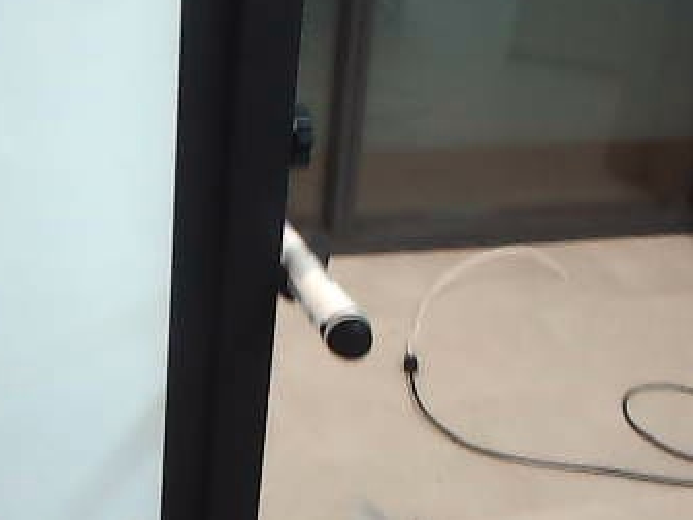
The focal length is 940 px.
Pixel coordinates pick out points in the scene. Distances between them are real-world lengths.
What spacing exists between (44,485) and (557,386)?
157.5 centimetres

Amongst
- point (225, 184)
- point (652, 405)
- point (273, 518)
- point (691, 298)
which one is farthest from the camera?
point (691, 298)

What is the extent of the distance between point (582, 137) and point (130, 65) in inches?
84.80

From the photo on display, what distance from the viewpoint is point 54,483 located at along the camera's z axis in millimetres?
358

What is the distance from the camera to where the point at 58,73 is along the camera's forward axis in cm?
29.0

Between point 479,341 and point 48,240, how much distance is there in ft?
5.58

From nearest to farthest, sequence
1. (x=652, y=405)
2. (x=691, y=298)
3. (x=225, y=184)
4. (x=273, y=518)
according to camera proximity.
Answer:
(x=225, y=184) < (x=273, y=518) < (x=652, y=405) < (x=691, y=298)

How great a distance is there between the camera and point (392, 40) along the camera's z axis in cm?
205.6

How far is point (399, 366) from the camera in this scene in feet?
6.08

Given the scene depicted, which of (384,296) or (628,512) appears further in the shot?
(384,296)

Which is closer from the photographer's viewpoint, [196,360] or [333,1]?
[196,360]

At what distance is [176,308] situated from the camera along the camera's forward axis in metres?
0.34

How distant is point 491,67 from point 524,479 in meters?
1.00

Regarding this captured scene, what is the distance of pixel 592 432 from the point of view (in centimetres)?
170.8

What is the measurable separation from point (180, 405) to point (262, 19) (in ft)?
0.50

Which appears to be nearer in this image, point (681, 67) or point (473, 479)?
point (473, 479)

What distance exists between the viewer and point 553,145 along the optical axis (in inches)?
91.20

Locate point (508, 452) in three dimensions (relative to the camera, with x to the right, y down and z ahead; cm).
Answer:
(27.6, 32.8, 162.6)

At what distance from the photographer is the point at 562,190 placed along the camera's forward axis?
7.834 ft

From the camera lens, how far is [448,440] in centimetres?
164.9

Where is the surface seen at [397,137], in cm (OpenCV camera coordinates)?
(11.8, -28.7, 217.4)

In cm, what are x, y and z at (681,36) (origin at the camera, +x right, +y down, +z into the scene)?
(82.1, -54.8, 227.4)

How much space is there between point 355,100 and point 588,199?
72.1 cm
